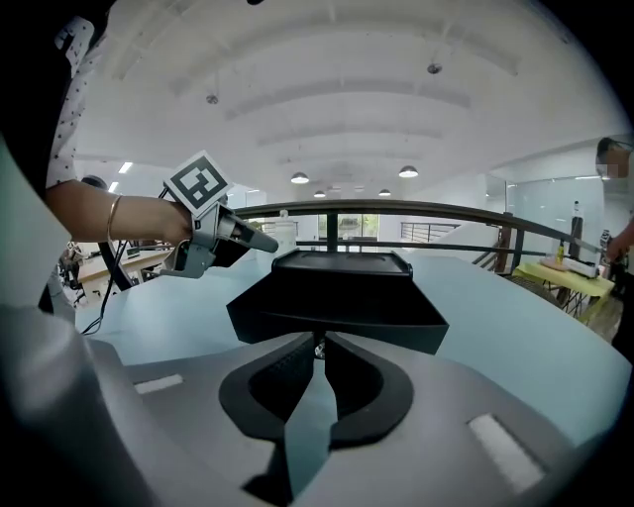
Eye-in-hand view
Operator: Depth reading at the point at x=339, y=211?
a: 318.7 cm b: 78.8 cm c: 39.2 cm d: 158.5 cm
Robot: b
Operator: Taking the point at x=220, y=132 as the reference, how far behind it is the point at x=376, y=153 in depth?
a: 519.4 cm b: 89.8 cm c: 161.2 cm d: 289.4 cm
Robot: c
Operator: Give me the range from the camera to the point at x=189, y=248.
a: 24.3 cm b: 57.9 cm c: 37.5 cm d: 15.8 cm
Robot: d
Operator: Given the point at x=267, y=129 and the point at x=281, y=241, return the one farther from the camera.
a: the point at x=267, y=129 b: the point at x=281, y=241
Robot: a
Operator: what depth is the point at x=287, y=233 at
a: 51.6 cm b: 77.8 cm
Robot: a
